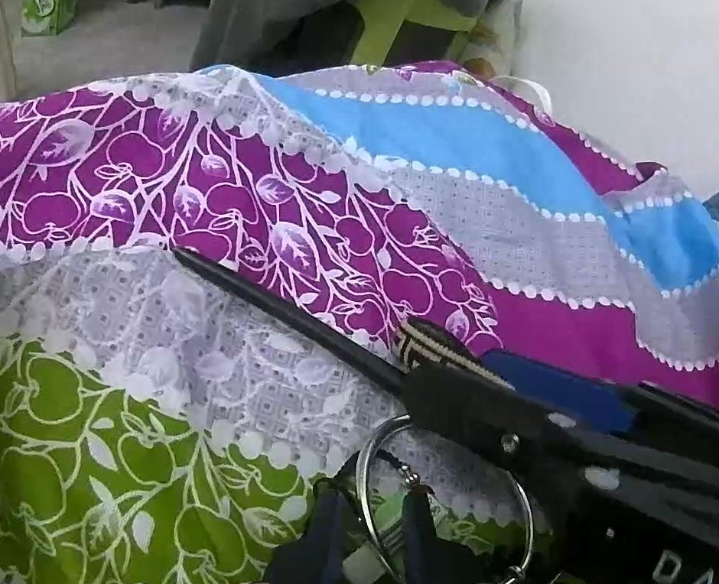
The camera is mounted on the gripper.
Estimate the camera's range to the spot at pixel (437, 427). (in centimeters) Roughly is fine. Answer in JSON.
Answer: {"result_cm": 12}
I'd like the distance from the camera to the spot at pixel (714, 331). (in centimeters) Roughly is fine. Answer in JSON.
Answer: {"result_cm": 24}
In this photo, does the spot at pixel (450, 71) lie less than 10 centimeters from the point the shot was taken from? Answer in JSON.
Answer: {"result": false}
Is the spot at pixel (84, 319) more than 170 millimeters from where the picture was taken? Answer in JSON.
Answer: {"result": false}
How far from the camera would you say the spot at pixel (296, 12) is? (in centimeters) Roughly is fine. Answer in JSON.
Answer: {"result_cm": 51}
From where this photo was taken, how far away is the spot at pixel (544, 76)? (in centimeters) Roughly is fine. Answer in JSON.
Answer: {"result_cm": 62}
